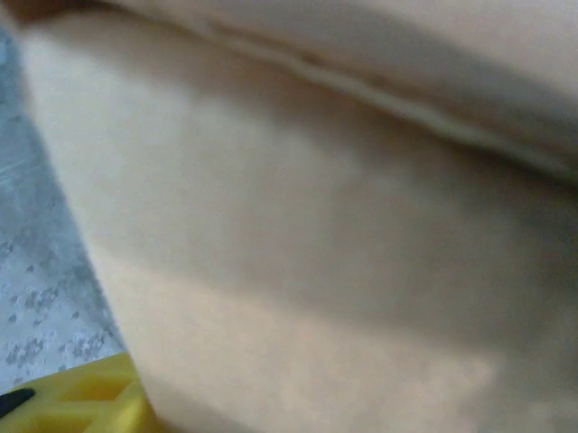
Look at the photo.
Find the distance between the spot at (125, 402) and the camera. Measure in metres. ~0.061 m
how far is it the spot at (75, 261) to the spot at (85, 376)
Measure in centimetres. ~44.6 cm
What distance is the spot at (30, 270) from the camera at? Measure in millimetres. ~609 mm
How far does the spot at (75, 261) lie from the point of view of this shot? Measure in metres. ~0.448 m
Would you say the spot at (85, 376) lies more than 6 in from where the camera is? no
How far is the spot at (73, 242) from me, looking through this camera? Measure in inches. ~16.0 in
